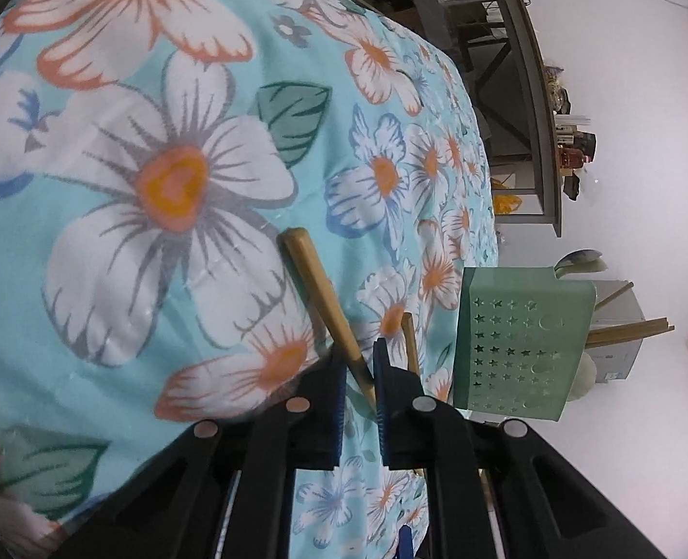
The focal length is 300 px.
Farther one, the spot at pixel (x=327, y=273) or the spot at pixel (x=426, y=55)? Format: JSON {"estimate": "spot at pixel (x=426, y=55)"}
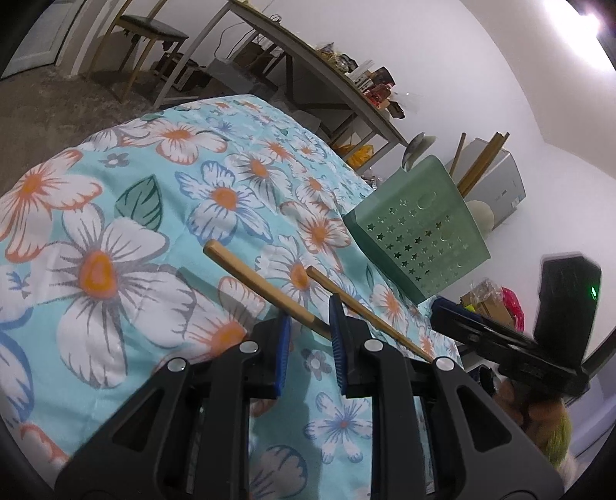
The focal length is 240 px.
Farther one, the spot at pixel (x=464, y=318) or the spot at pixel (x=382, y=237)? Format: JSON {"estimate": "spot at pixel (x=382, y=237)"}
